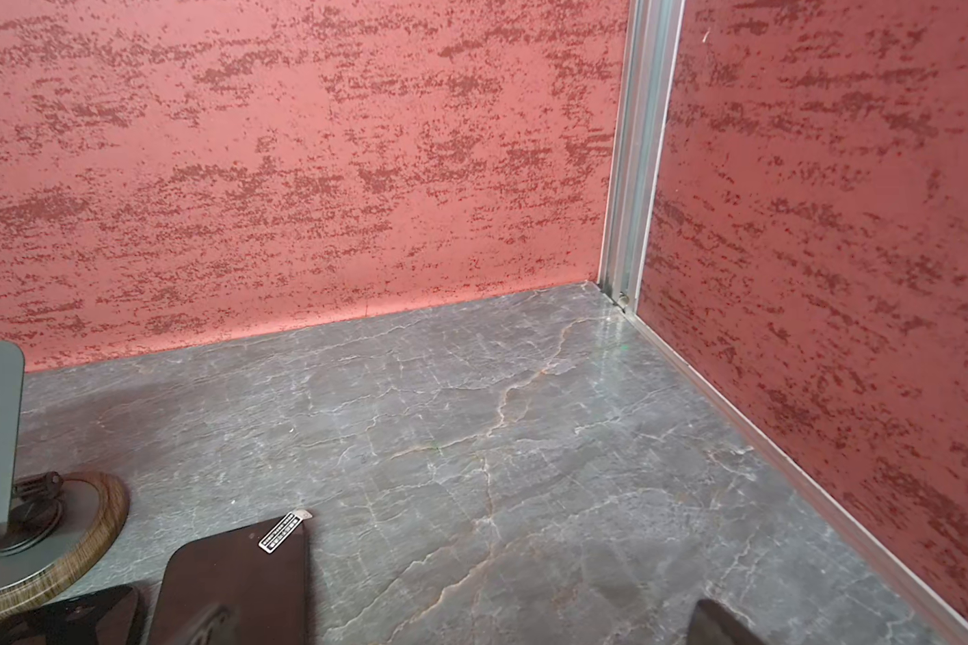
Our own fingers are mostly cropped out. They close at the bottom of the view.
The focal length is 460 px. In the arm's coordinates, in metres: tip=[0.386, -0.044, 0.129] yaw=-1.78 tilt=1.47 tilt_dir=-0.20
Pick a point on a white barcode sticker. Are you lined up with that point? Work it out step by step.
White barcode sticker: pixel (294, 518)
Where the gripper would land if lowered vertically: below the picture
Offset right in the picture: about -0.094 m
Offset up in the picture: about 0.122 m
Picture right, in the arm's axes = (cos(yaw), sin(yaw)) = (cos(-1.78), sin(-1.78)) = (-0.208, -0.978)
Picture up, in the arm's axes = (-sin(yaw), cos(yaw)) = (0.978, -0.208)
Move = offset right * picture right + offset up * picture up = -0.094 * (-0.208, -0.978) + 0.122 * (0.978, -0.208) = (0.139, 0.067) m
Goal = tip + move = (0.386, -0.044) + (0.139, 0.067) = (0.525, 0.023) m
Length of the move = sqrt(0.139^2 + 0.067^2) = 0.154 m
Lined up (within 0.02 m)? 0.154 >= 0.02, so no
